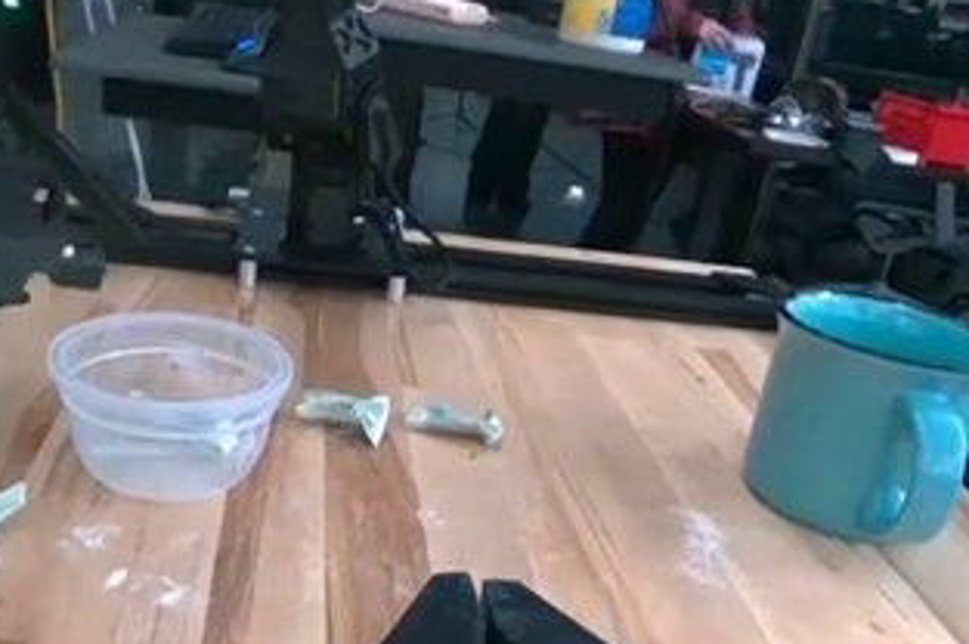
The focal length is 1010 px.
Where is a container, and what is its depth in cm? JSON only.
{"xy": [174, 379], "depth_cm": 50.4}
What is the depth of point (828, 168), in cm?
245.3
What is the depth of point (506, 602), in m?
0.10
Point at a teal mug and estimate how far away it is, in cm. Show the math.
Location: (883, 382)
Endpoints: (766, 380), (966, 454)
Size in pixels = sqrt((966 - 766)^2 + (454 - 380)^2) = 213 px
True size ≈ 9.5 cm
Depth = focal length * true size / size in pixels = 1010 * 9.5 / 213 = 45.0 cm
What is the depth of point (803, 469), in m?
0.49
